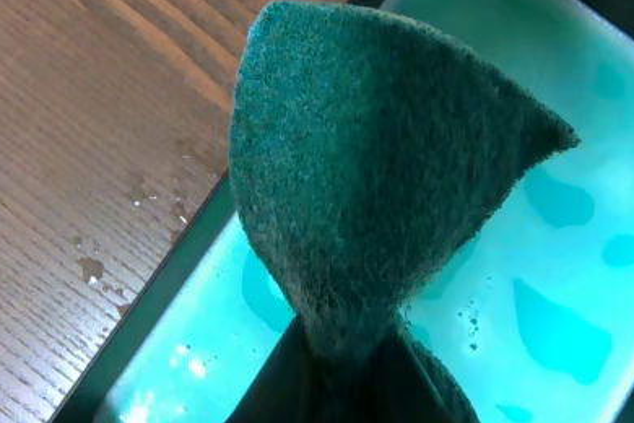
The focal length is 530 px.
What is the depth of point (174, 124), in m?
0.206
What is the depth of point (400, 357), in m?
0.075
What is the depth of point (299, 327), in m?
0.086
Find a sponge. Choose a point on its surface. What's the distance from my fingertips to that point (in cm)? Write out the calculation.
Where the fingertips would meet: at (337, 345), depth ≈ 9.5 cm
Sponge: at (390, 135), depth ≈ 8.5 cm
Ahead = object depth - fingertip depth = 8.5 - 9.5 = -1.0 cm
Right of the fingertips ≈ 0.9 cm
Down from the fingertips ≈ -3.7 cm
Distance = √(ahead² + right² + down²) = √((-1.0)² + 0.9² + (-3.7)²) = 3.9 cm
